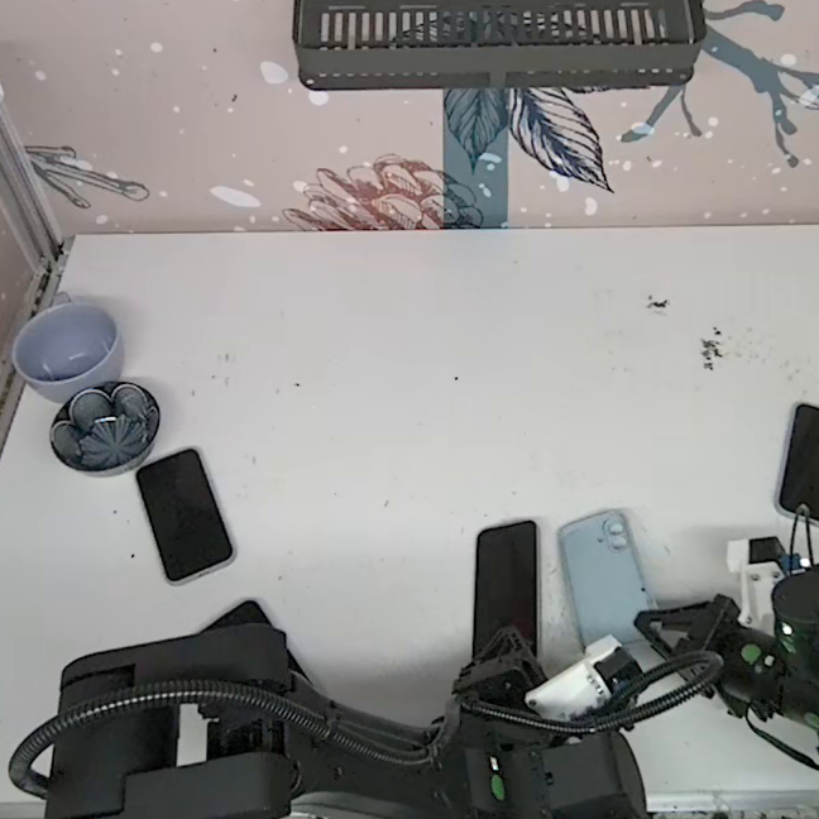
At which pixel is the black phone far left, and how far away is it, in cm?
(192, 536), 95.8 cm
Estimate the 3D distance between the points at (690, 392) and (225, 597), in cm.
57.5
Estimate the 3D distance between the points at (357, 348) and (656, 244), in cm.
42.8
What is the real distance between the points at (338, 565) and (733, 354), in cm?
54.1
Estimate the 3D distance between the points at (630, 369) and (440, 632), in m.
0.402
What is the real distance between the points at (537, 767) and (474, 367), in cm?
53.9
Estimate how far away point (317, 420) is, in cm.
106.2
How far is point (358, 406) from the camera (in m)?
1.064
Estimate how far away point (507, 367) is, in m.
1.115
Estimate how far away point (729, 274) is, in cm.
122.8
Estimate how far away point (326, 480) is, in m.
1.006
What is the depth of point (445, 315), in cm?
116.9
